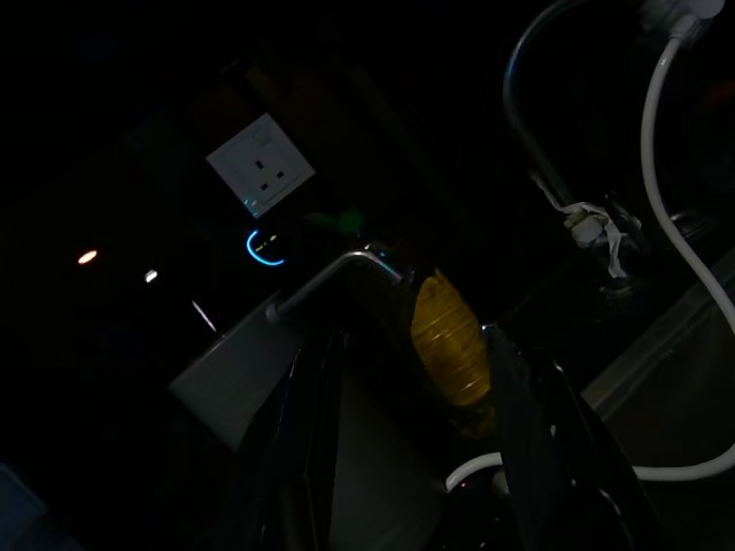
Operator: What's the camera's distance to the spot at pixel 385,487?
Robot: 0.381 meters
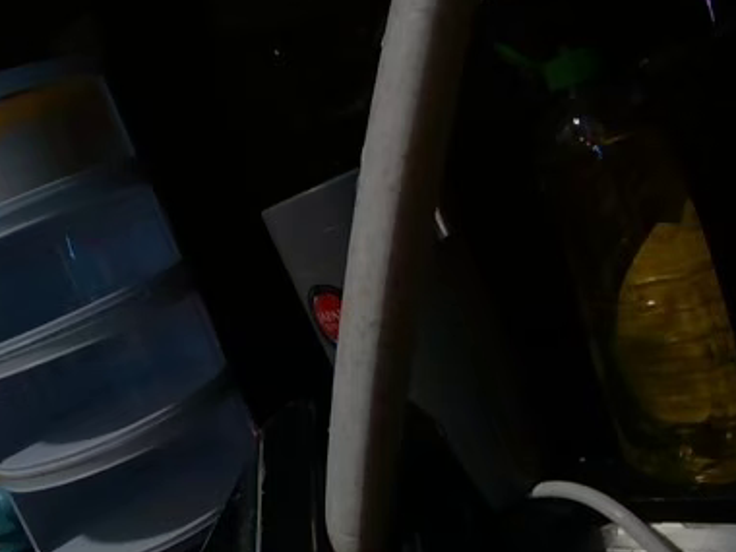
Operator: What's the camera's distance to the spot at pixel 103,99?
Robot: 0.648 meters
